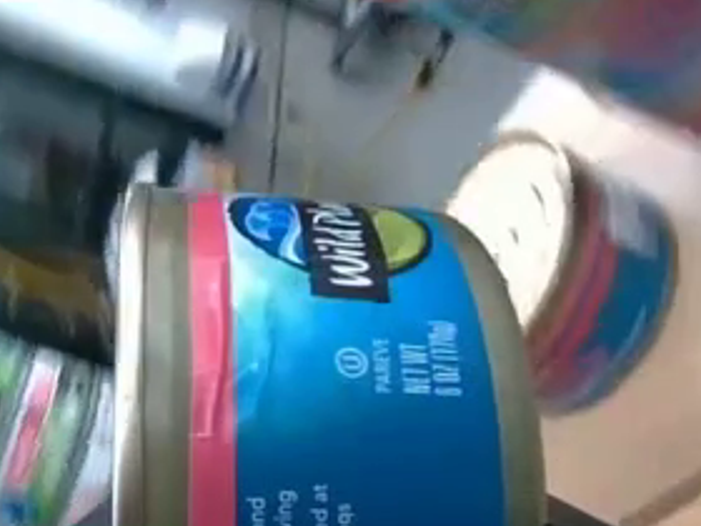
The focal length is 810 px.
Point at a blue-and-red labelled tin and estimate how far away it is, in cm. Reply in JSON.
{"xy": [329, 462], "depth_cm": 7.9}
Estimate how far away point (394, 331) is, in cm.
8.7
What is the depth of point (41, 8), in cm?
401.2
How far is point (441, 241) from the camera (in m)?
0.097
